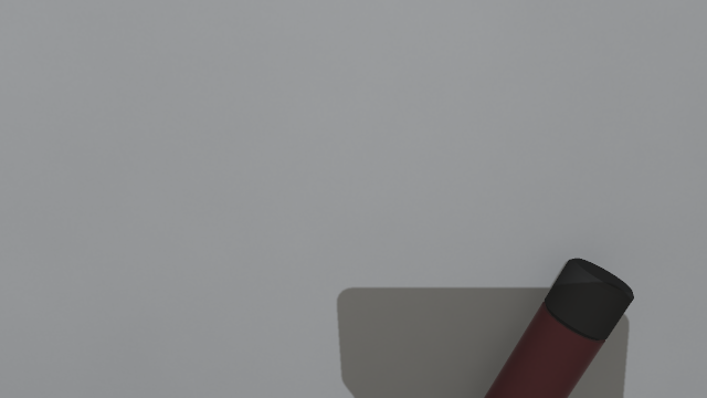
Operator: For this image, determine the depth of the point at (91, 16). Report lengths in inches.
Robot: 4.7 inches.
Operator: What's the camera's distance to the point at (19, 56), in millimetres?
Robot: 122 millimetres.
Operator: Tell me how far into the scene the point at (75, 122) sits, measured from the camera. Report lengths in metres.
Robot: 0.126 metres.
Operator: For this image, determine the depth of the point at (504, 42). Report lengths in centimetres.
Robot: 12.0 centimetres.
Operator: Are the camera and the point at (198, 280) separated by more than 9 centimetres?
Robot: Yes.
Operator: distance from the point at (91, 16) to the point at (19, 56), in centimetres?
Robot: 1.8 centimetres.
